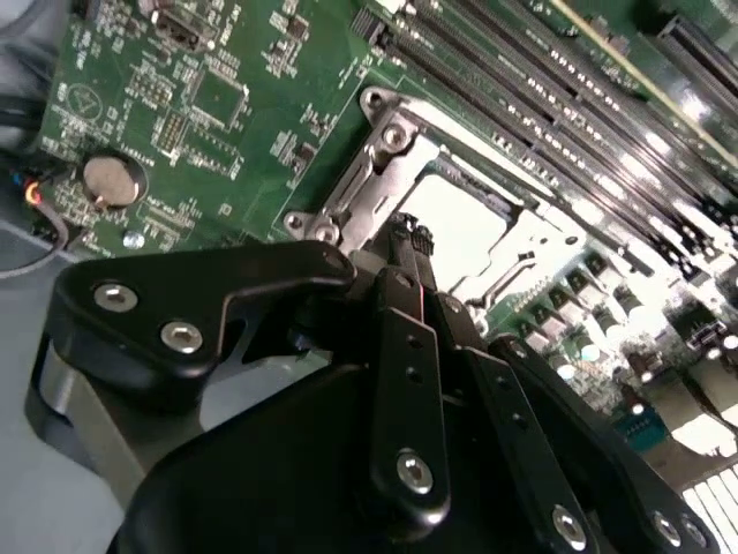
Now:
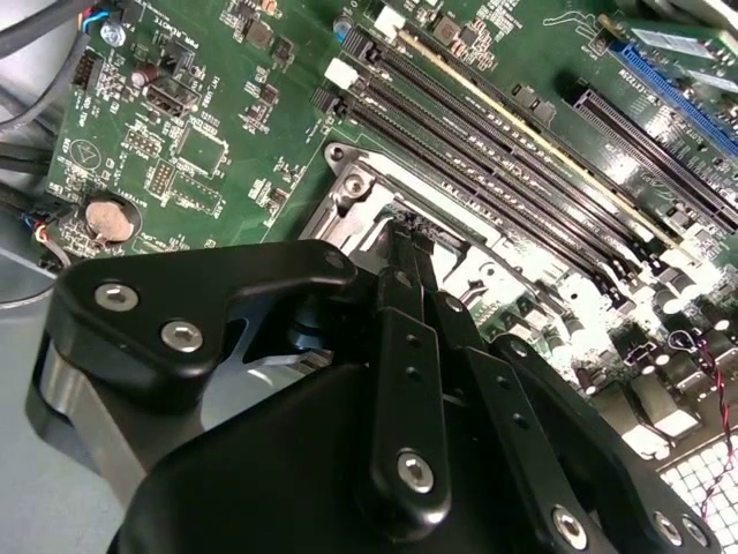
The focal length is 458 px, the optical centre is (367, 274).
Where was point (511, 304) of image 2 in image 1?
[561, 279]
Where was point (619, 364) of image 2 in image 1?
[678, 348]
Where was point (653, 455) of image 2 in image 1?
[716, 450]
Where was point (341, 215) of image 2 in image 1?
[378, 172]
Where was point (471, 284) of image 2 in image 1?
[520, 256]
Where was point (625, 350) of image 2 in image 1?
[688, 331]
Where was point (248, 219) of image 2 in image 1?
[269, 180]
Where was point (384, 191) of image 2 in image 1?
[428, 143]
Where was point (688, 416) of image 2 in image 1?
out of view
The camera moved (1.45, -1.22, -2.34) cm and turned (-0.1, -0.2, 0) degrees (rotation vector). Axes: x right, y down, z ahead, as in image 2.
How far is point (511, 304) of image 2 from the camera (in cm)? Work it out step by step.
Match in image 1: (561, 279)
Lens distortion: small
With the camera's turn undone = (561, 279) rotated by (0.1, 0.2, 0) degrees = (563, 278)
Parallax in x = 563 − 511 = 52 px
Pixels from centre = 563 − 367 = 196 px
Depth = (focal length × move right − pixels from centre × move ahead) ÷ parallax = (458 × 1.45 − 196 × (-2.34)) ÷ 52 = (664.1 − (-458.64)) ÷ 52 = 1122.74 ÷ 52 = 21.6 cm
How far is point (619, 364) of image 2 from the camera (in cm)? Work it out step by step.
Match in image 1: (678, 348)
Lens distortion: small
With the camera's turn undone = (678, 348) rotated by (0.1, 0.2, 0) degrees = (680, 347)
Parallax in x = 680 − 619 = 61 px
Pixels from centre = 680 − 367 = 313 px
Depth = (focal length × move right − pixels from centre × move ahead) ÷ parallax = (458 × 1.45 − 313 × (-2.34)) ÷ 61 = (664.1 − (-732.42)) ÷ 61 = 1396.52 ÷ 61 = 22.9 cm
